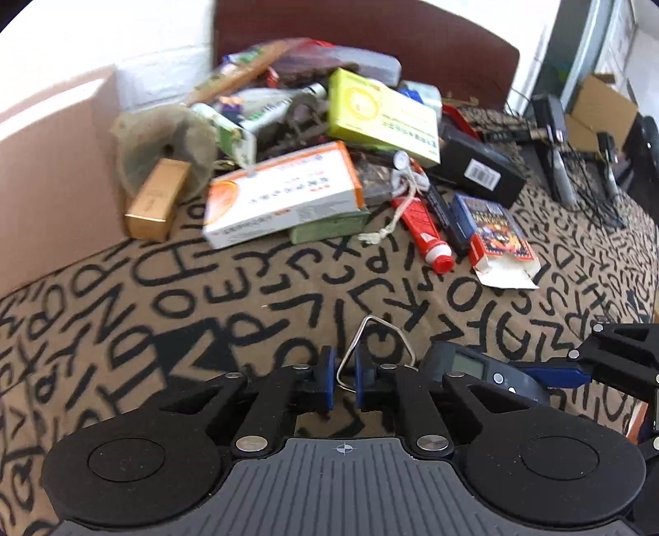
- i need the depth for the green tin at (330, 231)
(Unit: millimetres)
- About 235mm
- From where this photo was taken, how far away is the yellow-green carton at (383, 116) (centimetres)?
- About 25.1cm
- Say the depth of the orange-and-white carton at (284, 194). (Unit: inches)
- About 8.0in
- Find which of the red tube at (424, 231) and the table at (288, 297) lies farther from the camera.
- The red tube
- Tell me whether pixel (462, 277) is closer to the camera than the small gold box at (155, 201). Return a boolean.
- False
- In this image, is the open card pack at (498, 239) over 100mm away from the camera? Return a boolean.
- True
